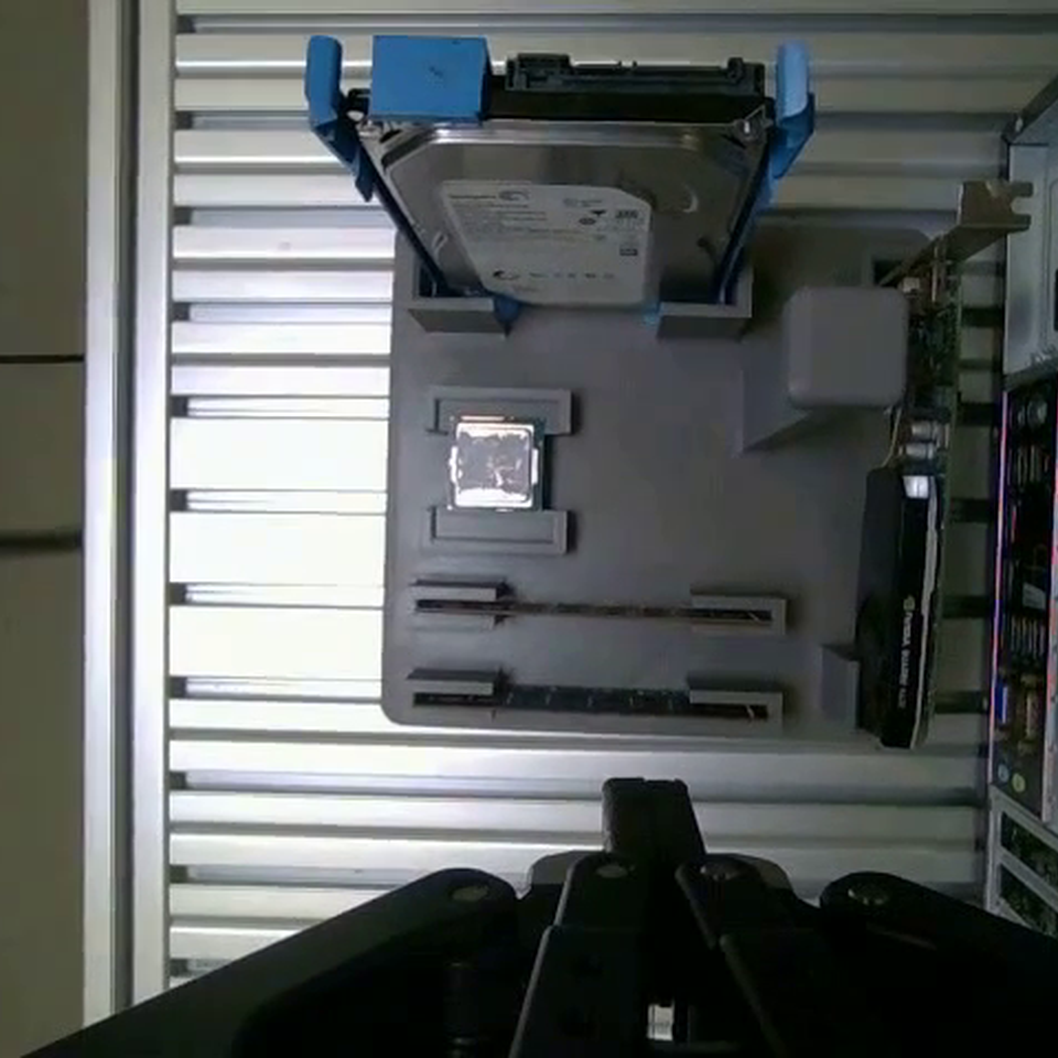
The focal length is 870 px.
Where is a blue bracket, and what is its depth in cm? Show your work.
Pixel: (433, 76)
Edges: (373, 79), (488, 79)
Span in pixels = 488 − 373 = 115 px
Actual span ≈ 2.7 cm
Distance from the camera = focal length × actual span ÷ span in pixels = 870 × 2.7 ÷ 115 = 20.4 cm
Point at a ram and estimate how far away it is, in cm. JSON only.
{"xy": [596, 702], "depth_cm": 34.8}
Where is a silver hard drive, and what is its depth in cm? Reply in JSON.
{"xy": [552, 210], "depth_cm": 24.7}
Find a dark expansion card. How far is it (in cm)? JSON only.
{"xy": [898, 620], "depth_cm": 27.8}
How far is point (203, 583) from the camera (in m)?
0.364
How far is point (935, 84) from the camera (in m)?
0.351
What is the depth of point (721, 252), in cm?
27.9
